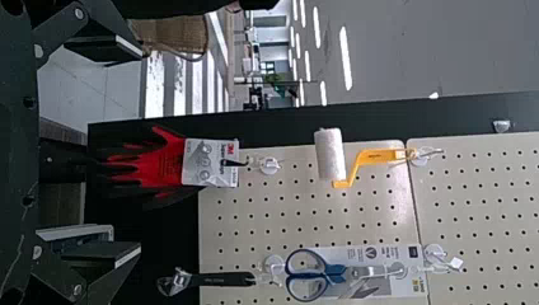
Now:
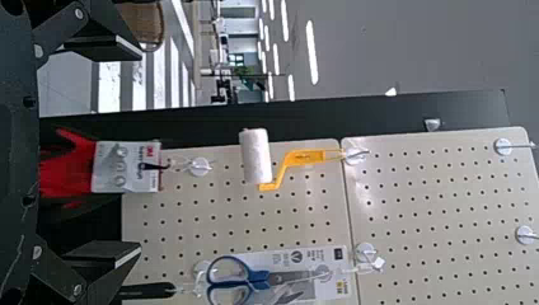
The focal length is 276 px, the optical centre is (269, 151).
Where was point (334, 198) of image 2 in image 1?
[401, 199]
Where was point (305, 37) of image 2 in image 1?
[338, 43]
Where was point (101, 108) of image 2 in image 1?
[147, 114]
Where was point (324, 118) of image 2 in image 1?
[387, 120]
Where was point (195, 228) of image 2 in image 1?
[265, 223]
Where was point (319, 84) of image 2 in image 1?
[353, 90]
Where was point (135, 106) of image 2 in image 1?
[176, 112]
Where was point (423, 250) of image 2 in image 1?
[498, 255]
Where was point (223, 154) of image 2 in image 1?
[291, 154]
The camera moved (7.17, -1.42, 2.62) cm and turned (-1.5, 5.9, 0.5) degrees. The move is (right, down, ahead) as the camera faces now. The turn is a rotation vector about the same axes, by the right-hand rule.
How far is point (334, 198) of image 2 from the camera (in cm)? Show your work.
In image 1: (401, 199)
Lens distortion: small
Without the rotation = (401, 199) rotated by (1.5, -5.9, -0.5) degrees = (368, 189)
Shift in x = 368 − 334 = 34 px
Pixels from centre = 368 − 269 = 99 px
Depth = (focal length × move right − pixels from centre × move ahead) ÷ shift = (276 × 7.17 − 99 × 2.62) ÷ 34 = (1978.92 − 259.38) ÷ 34 = 1719.54 ÷ 34 = 50.6 cm
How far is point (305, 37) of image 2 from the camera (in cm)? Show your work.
In image 1: (338, 43)
Lens distortion: small
Without the rotation = (338, 43) rotated by (1.5, -5.9, -0.5) degrees = (308, 36)
Shift in x = 308 − 305 = 3 px, too small to triangulate
Depth ≈ 516.1 cm
